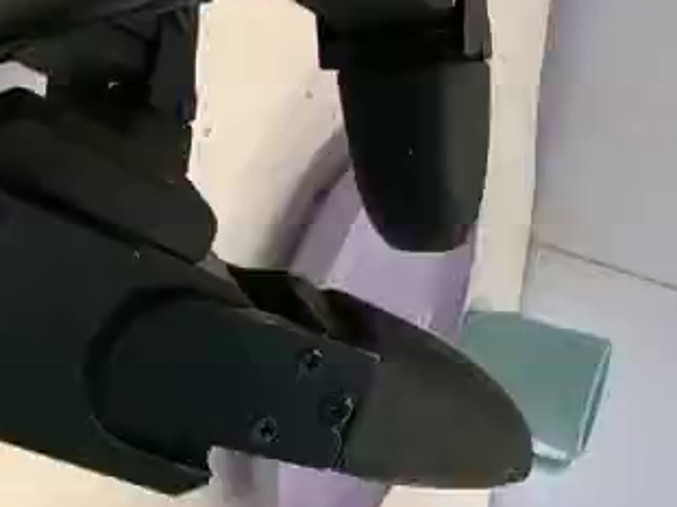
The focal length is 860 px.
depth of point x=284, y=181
333 mm
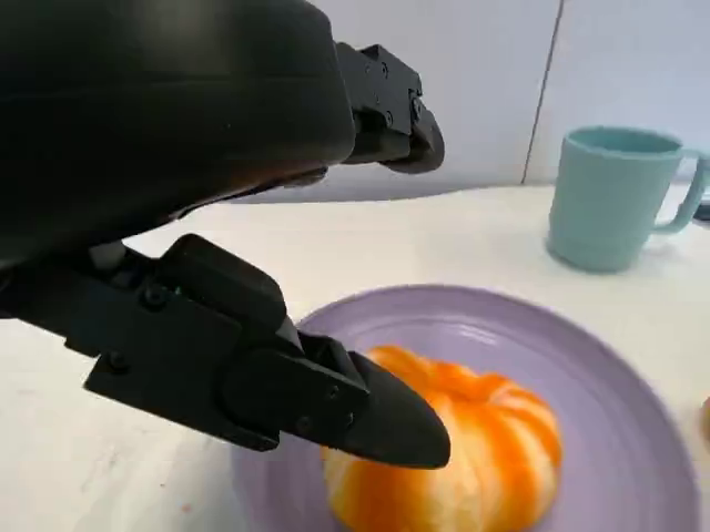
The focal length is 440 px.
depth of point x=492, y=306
286 mm
